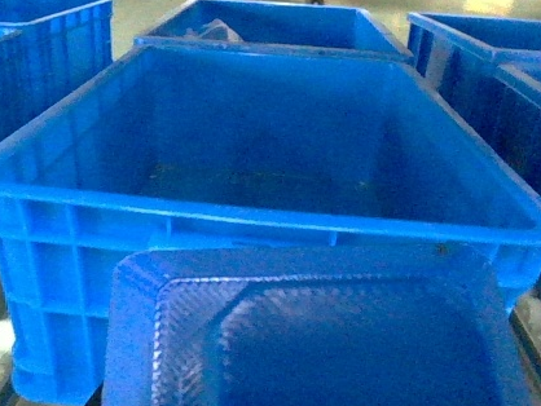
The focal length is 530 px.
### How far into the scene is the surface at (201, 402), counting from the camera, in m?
0.066 m.

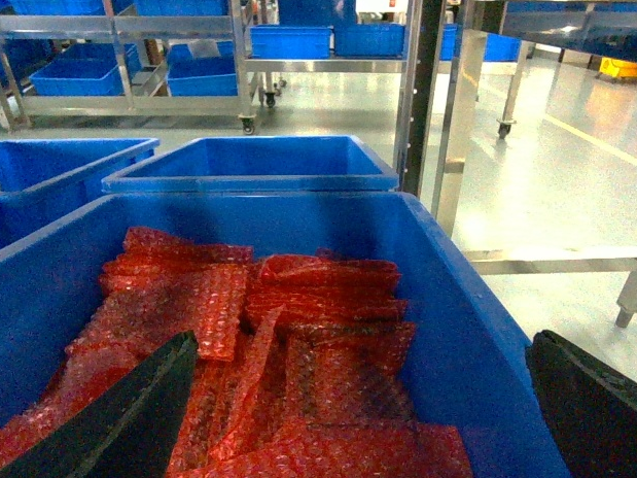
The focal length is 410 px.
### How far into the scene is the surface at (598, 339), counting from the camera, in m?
0.939 m.

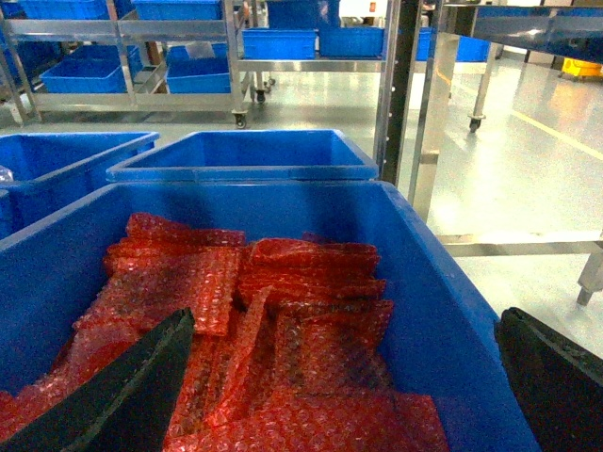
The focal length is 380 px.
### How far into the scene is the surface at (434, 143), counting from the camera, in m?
0.742 m.

